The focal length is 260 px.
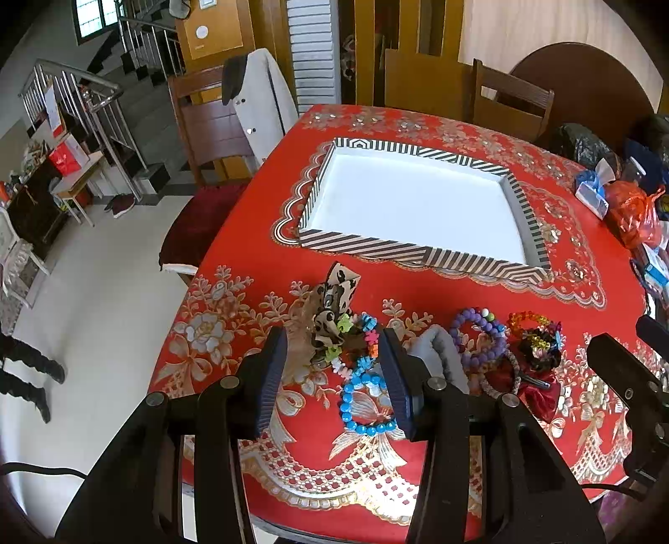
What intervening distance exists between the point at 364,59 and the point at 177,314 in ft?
3.674

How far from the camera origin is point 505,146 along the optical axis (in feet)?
1.596

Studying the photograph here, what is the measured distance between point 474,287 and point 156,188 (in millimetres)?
2239

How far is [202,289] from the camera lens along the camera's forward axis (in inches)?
11.44

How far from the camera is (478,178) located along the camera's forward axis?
0.391m

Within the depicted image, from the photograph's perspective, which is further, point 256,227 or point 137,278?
point 137,278

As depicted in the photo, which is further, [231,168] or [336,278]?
[231,168]

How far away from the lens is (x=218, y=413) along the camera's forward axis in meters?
0.062

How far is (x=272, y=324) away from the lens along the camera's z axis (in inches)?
10.38

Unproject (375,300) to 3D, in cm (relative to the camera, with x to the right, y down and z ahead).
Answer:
(4.7, 2.9, 27.5)

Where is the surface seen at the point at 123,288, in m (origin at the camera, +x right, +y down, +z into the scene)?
(-1.263, 0.089, 1.194)

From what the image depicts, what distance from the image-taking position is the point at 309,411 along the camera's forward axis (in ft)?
0.701

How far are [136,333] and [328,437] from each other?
4.341ft

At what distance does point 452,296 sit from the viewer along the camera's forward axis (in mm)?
273

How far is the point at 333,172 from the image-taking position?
1.312 ft

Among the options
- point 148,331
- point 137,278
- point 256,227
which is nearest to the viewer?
point 256,227

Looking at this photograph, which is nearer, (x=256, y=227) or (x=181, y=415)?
(x=181, y=415)

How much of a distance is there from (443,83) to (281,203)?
91.3 cm

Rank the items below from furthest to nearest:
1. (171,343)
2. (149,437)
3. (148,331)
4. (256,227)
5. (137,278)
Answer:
(137,278) → (148,331) → (256,227) → (171,343) → (149,437)

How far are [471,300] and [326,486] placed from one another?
25.0 centimetres

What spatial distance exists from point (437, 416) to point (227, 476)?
0.059m

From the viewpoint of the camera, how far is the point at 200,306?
0.909 ft

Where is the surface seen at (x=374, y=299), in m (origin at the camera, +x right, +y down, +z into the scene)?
(0.046, 0.028, 0.276)
